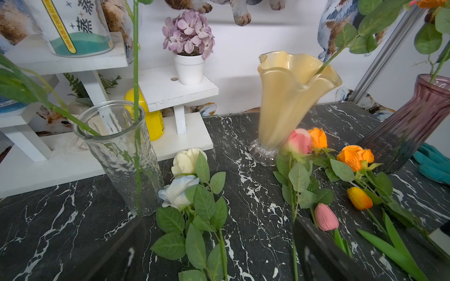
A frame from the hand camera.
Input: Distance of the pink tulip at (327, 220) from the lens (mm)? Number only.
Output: 290
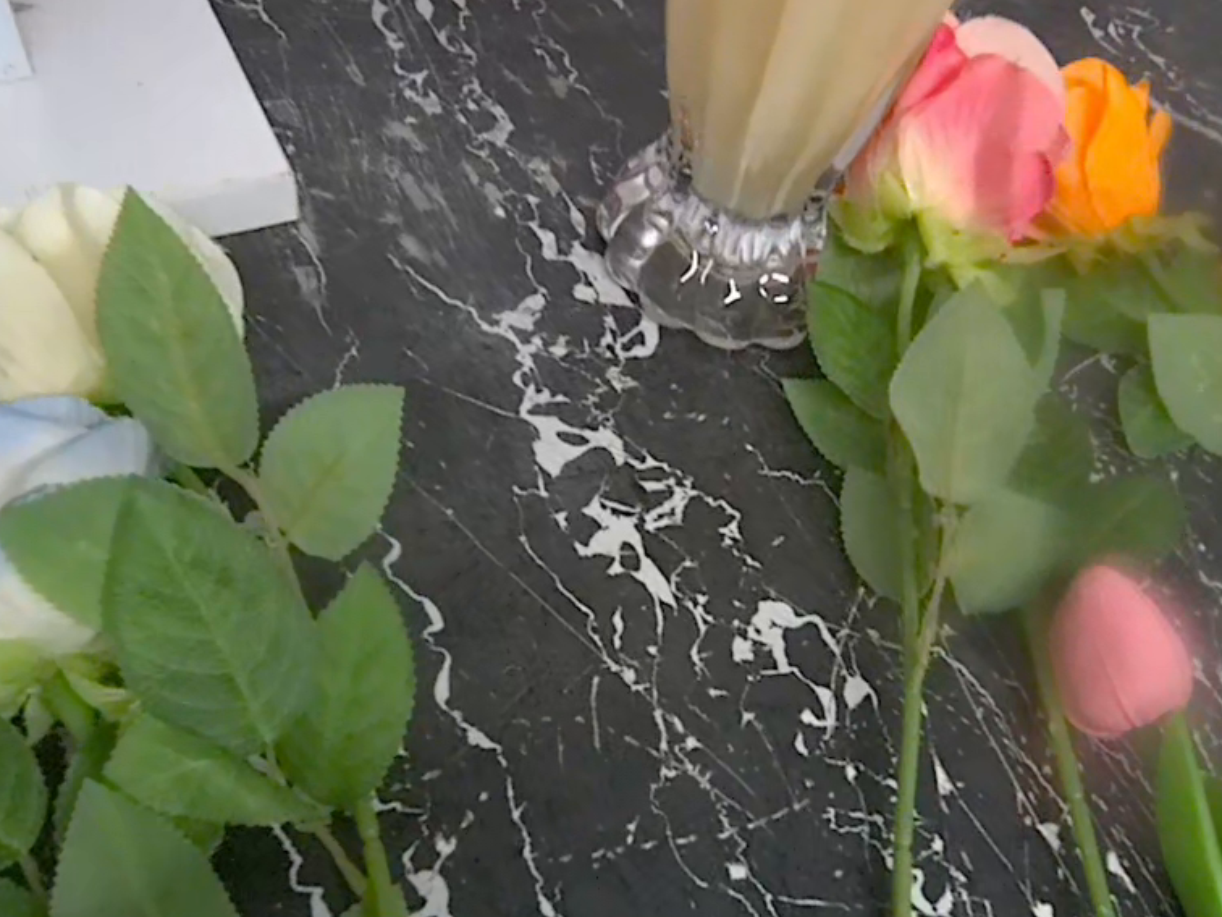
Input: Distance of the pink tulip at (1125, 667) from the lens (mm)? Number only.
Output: 292
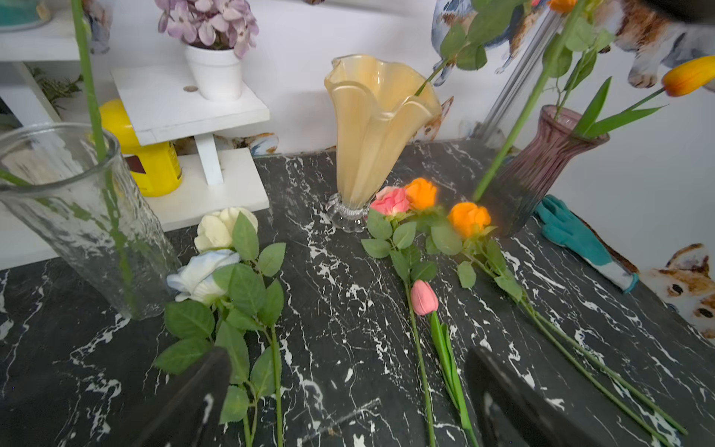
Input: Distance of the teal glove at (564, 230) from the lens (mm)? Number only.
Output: 526
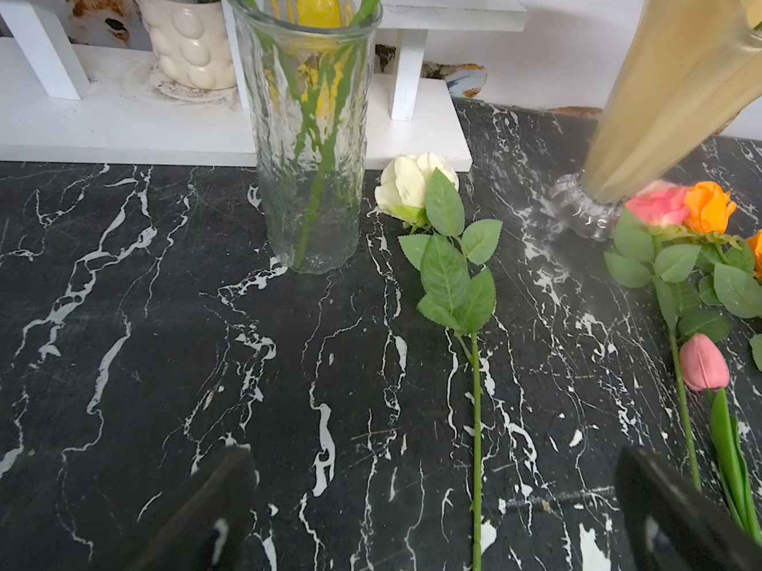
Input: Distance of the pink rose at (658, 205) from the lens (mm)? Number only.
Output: 418
